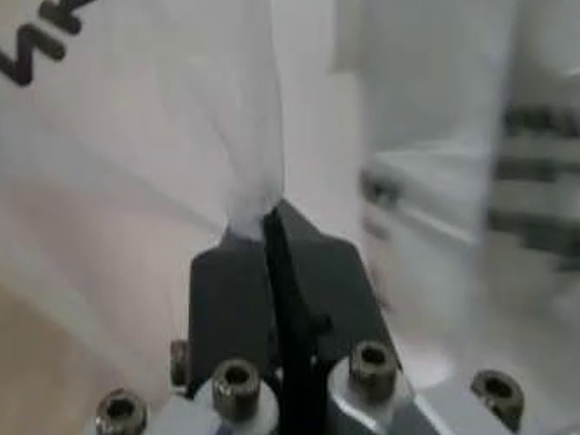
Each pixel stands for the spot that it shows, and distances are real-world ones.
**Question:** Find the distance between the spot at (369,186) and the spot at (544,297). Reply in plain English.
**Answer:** About 139 mm apart.

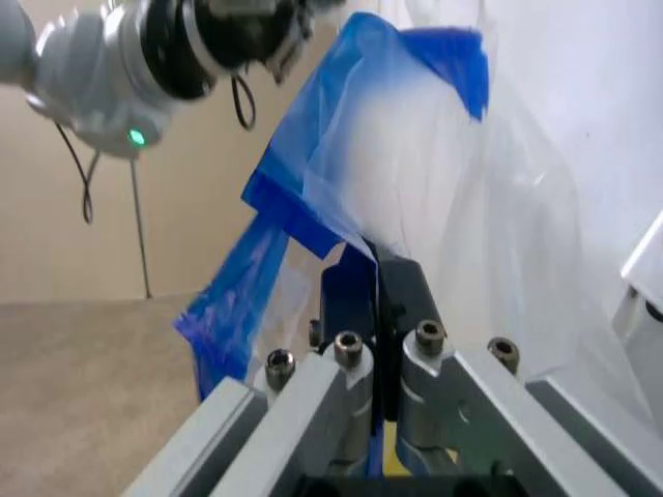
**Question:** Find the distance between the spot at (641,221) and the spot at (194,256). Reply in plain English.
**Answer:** About 2229 mm apart.

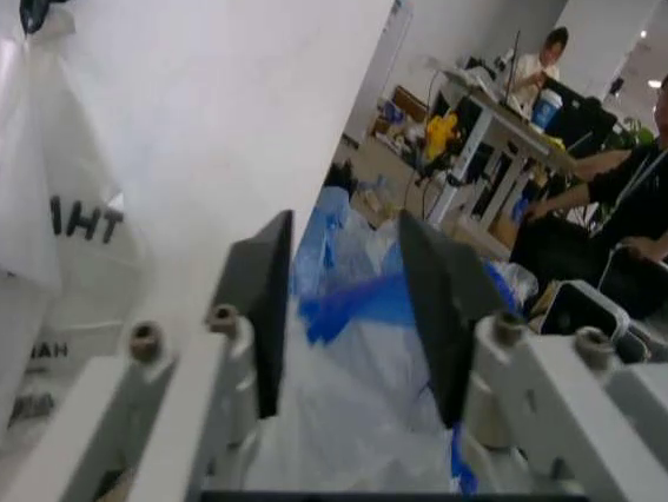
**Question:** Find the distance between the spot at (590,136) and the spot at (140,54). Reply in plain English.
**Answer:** About 3301 mm apart.

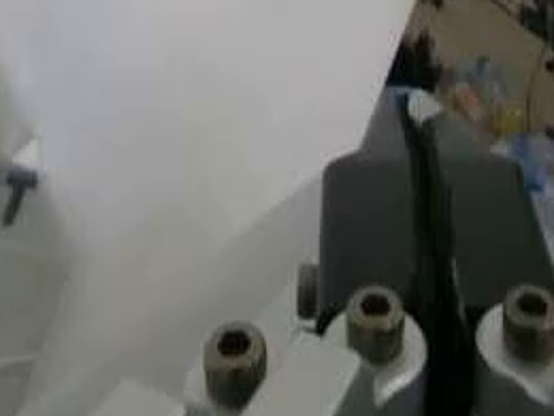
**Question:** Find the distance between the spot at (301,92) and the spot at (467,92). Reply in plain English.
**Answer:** About 1735 mm apart.

